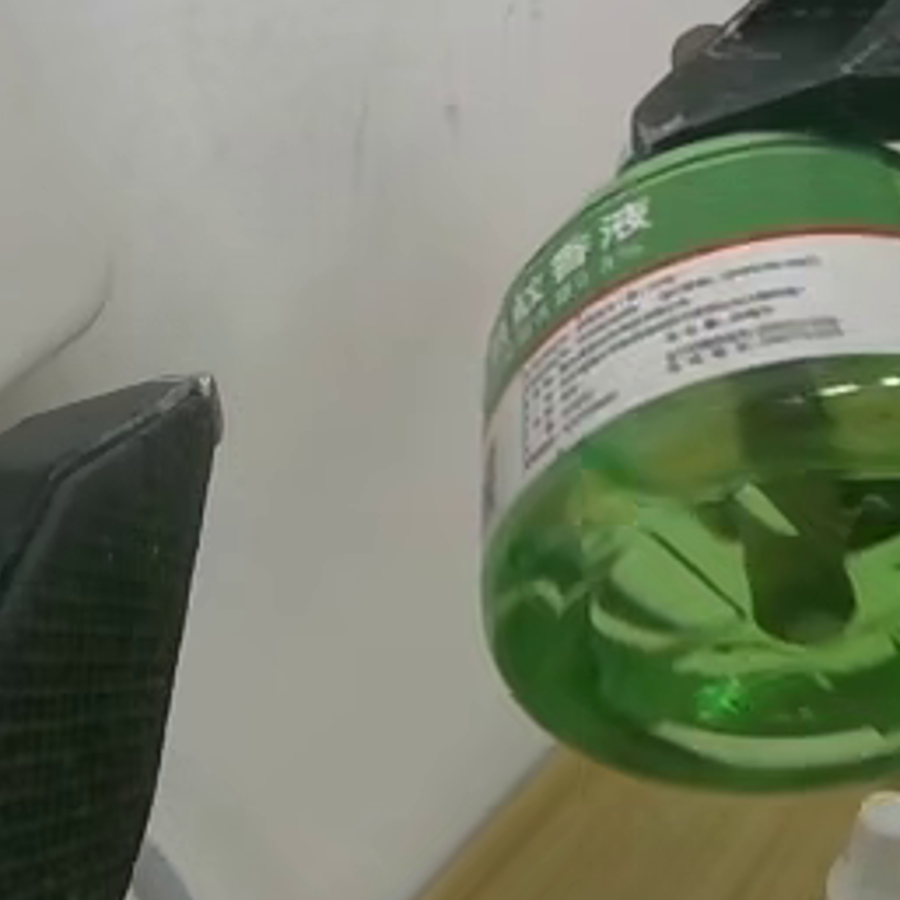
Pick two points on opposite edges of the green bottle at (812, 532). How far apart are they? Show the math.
Physical span: about 5.0 cm
Edge pixels: (812, 141), (812, 782)
Span in the image = 782 - 141 = 641 px
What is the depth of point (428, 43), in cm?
27.5
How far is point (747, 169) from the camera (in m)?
0.099
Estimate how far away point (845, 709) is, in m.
0.105
